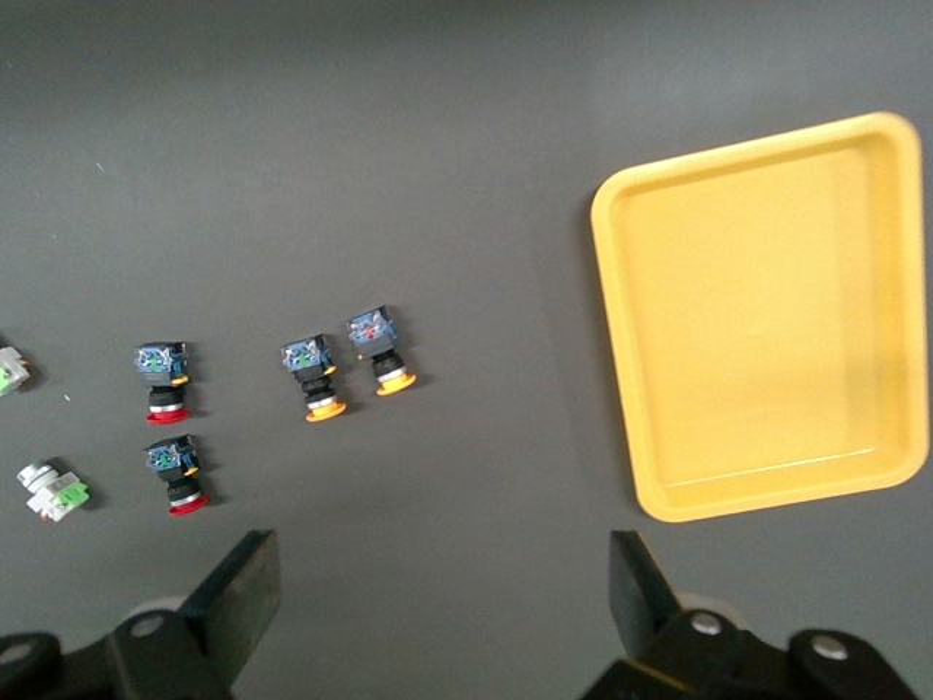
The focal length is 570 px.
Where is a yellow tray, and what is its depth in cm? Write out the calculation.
Position in the image: (763, 261)
Endpoints: (748, 142), (808, 499)
Span in pixels = √((808 - 748)² + (499 - 142)²) = 362 px
Physical span ≈ 33.3 cm
Depth = focal length × physical span / span in pixels = 570 × 33.3 / 362 = 52.4 cm
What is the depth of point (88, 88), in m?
0.501
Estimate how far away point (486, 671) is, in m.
0.630
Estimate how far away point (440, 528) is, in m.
0.589
